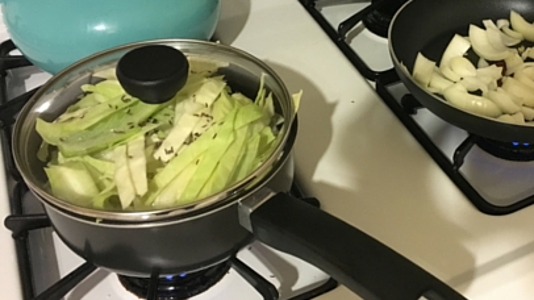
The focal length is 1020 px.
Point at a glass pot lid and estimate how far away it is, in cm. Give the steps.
Position in the image: (108, 61)
Opposite edges: (13, 142), (292, 105)
Span in pixels = sqrt((292 - 13)**2 + (142 - 105)**2) = 281 px
True span ~ 23.0 cm
Depth = focal length * true span / span in pixels = 1020 * 23.0 / 281 = 83.5 cm
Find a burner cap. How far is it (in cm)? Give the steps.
Position in the image: (176, 283)
Opposite edges: (125, 288), (229, 269)
Span in pixels = sqrt((229 - 125)**2 + (288 - 269)**2) = 106 px
True span ~ 8.4 cm
Depth = focal length * true span / span in pixels = 1020 * 8.4 / 106 = 80.8 cm
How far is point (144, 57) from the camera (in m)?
0.765
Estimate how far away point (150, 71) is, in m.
0.753
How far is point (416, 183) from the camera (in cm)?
88.6
